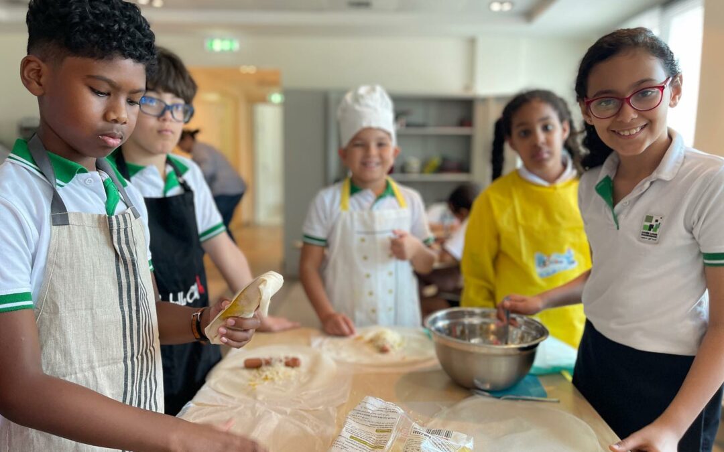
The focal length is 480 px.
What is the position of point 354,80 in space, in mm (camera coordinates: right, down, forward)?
(-85, -1753, 5773)

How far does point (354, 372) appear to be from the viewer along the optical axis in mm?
1184

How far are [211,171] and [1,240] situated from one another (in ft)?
6.69

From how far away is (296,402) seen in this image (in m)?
1.03

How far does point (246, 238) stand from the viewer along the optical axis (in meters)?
8.13

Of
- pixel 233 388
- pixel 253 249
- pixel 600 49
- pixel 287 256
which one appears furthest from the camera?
pixel 253 249

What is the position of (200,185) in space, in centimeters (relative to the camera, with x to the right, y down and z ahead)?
(-47, -12, 140)

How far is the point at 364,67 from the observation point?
5762 millimetres

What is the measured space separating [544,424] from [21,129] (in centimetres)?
637

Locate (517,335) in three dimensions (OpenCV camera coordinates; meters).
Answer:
(0.41, 0.29, 1.25)

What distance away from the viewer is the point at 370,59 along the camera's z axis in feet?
18.9

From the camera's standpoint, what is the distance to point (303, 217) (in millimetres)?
5656

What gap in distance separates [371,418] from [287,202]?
15.7ft

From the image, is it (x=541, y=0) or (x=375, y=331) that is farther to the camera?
(x=541, y=0)

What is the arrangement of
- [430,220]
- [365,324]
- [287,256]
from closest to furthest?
1. [365,324]
2. [430,220]
3. [287,256]

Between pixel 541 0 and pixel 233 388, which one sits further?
pixel 541 0

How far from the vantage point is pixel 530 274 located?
1.49 m

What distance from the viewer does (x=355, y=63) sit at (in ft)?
18.9

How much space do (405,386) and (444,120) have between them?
497 centimetres

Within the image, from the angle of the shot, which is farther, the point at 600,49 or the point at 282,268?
the point at 282,268

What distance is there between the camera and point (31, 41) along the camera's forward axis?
0.69 meters

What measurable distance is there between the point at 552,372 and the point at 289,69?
5.29 meters

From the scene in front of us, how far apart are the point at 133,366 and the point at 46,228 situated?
0.90 ft
